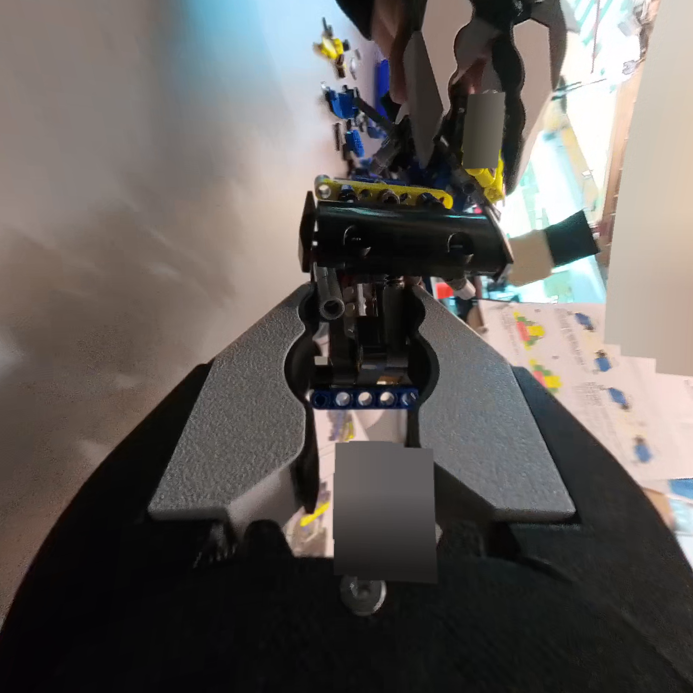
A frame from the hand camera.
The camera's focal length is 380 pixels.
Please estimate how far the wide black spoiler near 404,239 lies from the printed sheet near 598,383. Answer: About 0.581 meters.
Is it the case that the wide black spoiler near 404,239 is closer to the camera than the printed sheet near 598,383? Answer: Yes.
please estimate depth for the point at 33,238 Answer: About 0.124 meters.
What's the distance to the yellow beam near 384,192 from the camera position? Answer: About 0.143 meters.
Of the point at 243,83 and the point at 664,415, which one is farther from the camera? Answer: The point at 664,415.
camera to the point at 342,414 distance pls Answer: About 0.280 meters.
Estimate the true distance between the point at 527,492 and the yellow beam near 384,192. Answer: About 0.115 meters.
